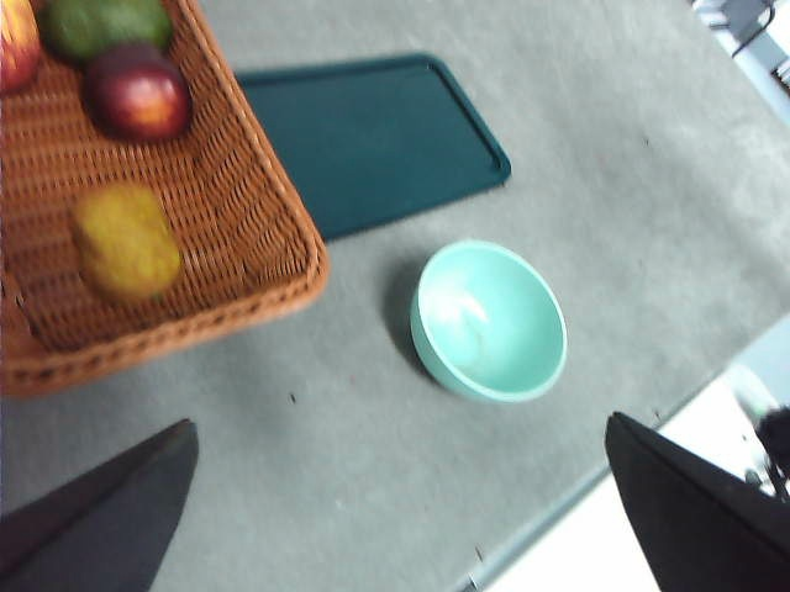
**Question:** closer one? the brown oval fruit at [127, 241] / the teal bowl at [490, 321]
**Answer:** the brown oval fruit

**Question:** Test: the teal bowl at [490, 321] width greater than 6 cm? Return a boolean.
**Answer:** true

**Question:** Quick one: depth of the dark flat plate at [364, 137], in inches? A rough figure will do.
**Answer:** around 19 in

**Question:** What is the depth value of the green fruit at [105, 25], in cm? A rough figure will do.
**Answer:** around 36 cm

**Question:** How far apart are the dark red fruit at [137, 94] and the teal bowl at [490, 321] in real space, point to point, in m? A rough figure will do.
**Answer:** around 0.30 m

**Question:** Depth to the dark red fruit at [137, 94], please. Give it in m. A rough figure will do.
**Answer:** around 0.35 m

